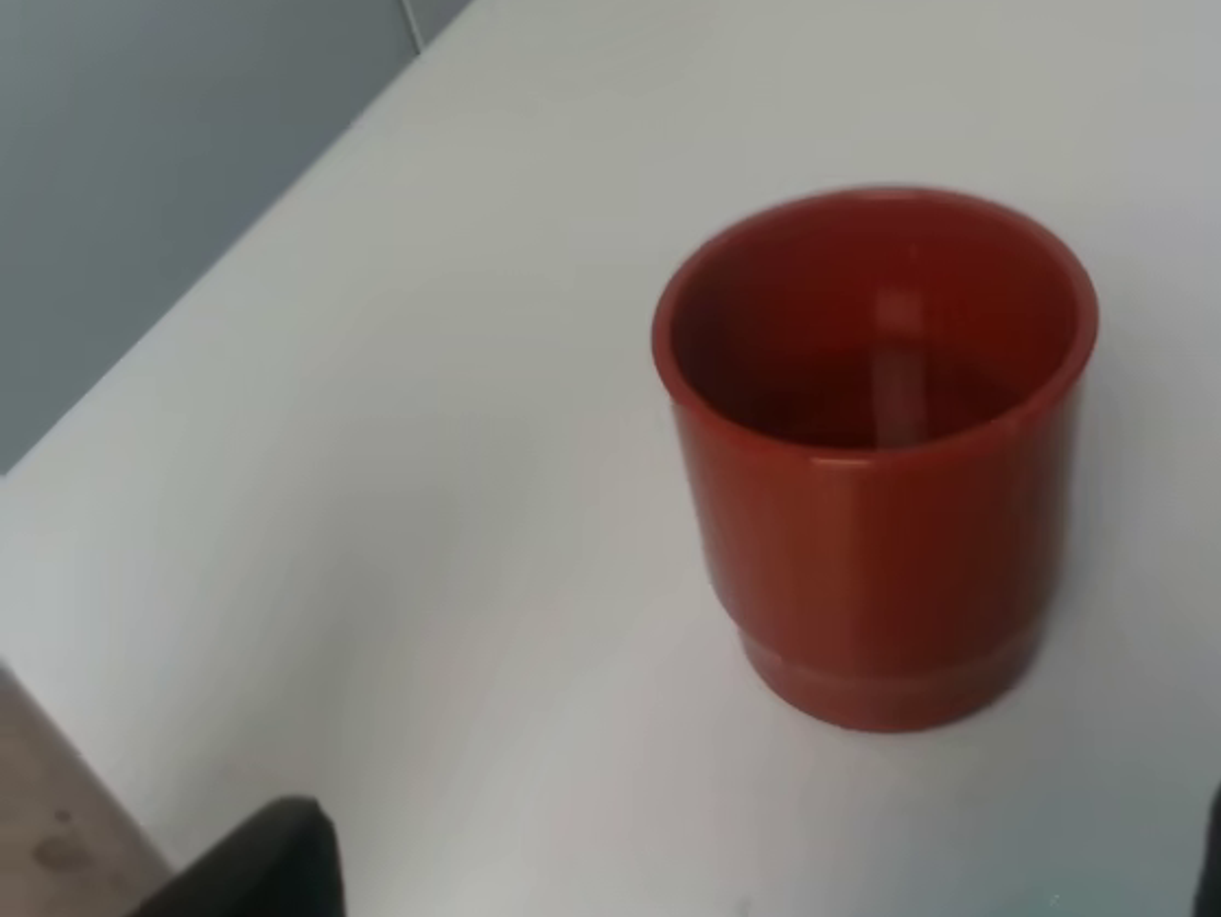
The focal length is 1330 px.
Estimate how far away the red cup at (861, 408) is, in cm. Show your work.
True size ≈ 11.2 cm
Endpoints: (813, 715), (896, 189)
Apparent size = √((896 - 813)² + (715 - 189)²) = 533 px
Distance from the camera = focal length · true size / apparent size = 1330 · 11.2 / 533 = 27.9 cm
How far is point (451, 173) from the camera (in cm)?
46.9
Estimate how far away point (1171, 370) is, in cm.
35.2
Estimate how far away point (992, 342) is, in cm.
28.4
